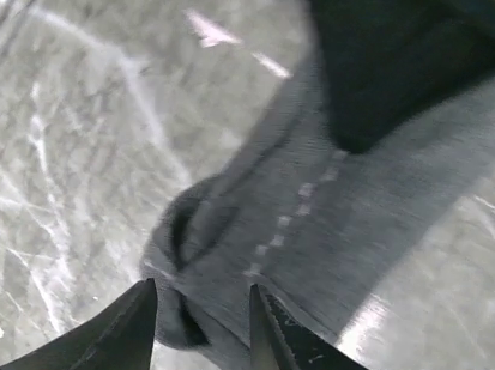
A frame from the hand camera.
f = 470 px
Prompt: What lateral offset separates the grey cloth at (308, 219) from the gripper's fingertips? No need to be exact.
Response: Maybe 42 mm to the right.

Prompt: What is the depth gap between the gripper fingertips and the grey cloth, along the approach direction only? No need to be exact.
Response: Roughly 48 mm ahead of the tips.

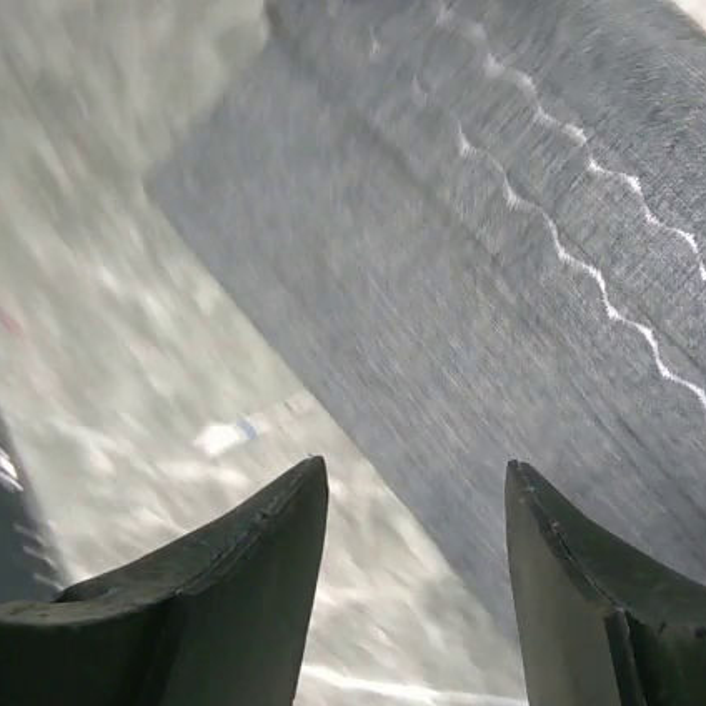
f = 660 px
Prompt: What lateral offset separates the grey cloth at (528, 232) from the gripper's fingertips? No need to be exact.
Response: Maybe 35 mm to the right.

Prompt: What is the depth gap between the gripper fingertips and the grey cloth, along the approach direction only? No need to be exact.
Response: Roughly 95 mm ahead of the tips.

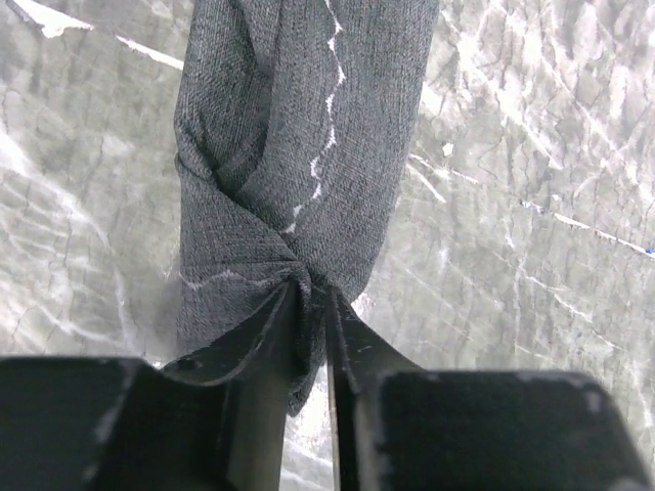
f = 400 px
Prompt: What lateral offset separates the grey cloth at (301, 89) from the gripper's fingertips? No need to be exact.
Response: Maybe 3 mm to the left.

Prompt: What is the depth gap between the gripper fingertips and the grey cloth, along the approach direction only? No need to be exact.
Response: Roughly 43 mm ahead of the tips.

